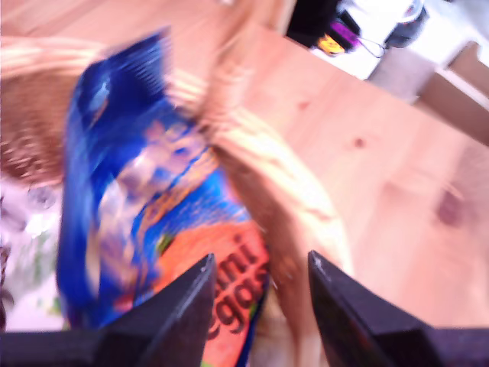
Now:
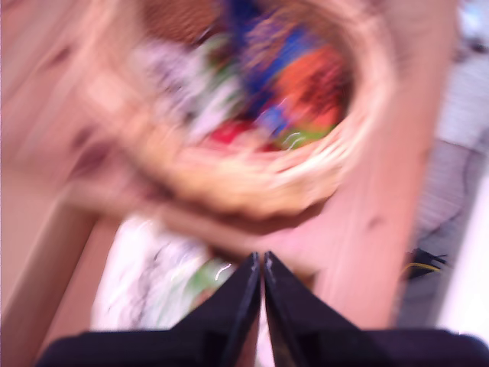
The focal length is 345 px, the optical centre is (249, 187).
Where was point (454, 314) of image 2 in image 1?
out of view
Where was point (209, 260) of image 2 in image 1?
out of view
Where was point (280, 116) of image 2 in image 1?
out of view
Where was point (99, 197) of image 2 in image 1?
out of view
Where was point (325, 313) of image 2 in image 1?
on the gripper
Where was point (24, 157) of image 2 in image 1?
out of view
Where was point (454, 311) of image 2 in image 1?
out of view
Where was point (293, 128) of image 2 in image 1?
out of view
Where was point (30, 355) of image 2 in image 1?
out of view
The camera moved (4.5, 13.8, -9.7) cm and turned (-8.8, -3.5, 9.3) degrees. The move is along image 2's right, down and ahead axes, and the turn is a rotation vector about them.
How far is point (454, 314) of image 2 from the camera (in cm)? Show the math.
In image 1: out of view, so can't triangulate
Depth by eye ≈ 28.5 cm
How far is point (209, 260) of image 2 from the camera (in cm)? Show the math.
In image 1: out of view, so can't triangulate
Depth by eye ≈ 26.7 cm
